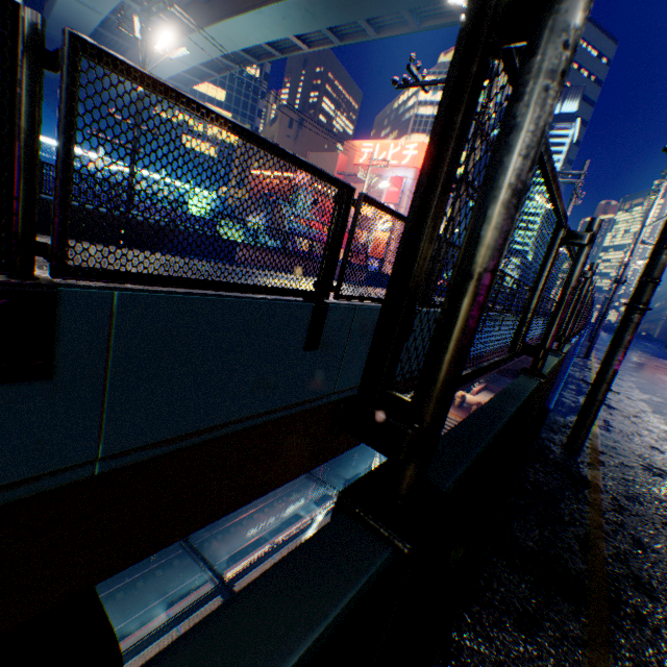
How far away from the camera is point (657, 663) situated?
2.08m

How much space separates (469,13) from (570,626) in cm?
324

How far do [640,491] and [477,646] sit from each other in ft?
12.8

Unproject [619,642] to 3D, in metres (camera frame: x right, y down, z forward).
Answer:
(1.84, 1.99, 2.15)

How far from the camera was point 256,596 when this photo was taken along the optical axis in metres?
0.55

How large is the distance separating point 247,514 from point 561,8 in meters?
28.4

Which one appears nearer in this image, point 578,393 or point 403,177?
point 578,393

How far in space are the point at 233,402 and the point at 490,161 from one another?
10.1ft

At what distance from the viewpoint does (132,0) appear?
68.6 feet

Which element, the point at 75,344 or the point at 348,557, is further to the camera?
the point at 75,344

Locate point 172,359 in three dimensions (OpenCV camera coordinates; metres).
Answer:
(-1.26, 0.20, 2.62)

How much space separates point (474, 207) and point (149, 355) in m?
2.47

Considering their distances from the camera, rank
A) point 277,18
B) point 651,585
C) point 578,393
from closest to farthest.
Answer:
point 651,585, point 578,393, point 277,18

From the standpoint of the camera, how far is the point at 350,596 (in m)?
0.59

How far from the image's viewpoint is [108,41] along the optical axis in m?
27.3

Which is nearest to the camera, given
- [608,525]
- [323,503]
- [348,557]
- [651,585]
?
[348,557]

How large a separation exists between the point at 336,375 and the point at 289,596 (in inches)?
157

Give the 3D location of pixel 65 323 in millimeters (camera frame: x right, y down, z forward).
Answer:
(-1614, -60, 2006)

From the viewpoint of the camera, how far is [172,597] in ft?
59.2

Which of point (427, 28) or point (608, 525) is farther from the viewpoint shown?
point (427, 28)

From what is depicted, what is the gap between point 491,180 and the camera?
65 centimetres

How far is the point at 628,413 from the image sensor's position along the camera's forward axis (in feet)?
26.7

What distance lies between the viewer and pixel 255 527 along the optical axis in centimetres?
2378
